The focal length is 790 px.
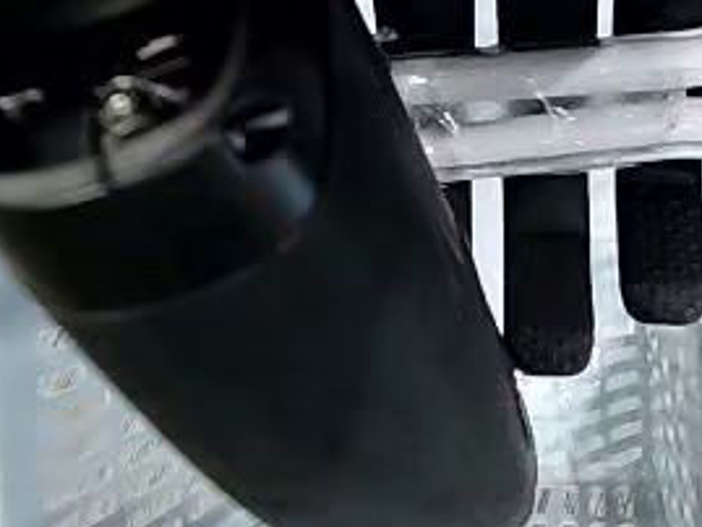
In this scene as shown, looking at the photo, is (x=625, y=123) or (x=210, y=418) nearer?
(x=210, y=418)

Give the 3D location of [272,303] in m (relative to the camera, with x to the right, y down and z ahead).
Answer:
(-0.005, 0.003, 0.059)

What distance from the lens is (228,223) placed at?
0.054 metres

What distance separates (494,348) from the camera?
81 millimetres

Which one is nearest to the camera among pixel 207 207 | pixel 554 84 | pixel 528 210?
pixel 207 207

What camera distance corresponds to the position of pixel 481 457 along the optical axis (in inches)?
3.25

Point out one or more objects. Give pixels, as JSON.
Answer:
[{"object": "small metal screw", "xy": [131, 110]}]

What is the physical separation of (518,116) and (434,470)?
5.4 centimetres

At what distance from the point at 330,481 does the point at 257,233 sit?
0.029 meters

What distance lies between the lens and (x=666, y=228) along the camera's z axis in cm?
12.3

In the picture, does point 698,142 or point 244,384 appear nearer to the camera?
point 244,384

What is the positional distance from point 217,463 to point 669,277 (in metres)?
0.083

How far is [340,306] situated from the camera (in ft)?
0.202

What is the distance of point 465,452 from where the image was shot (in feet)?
0.264

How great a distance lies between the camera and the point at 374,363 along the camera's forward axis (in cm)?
6.6

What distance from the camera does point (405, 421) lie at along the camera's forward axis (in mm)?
73

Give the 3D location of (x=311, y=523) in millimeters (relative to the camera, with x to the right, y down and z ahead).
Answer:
(-3, 25, 81)
